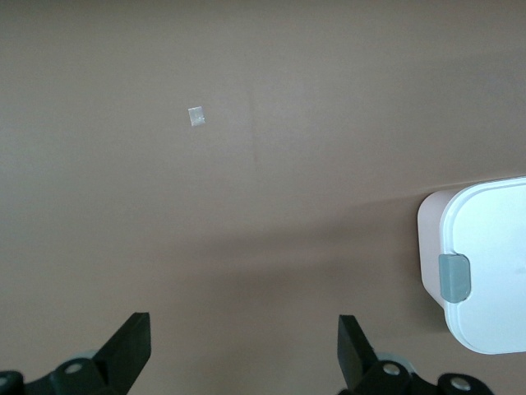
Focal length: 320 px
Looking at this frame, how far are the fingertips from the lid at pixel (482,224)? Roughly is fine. 38 cm
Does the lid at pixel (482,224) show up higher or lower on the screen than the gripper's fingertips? higher
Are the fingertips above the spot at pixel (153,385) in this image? yes
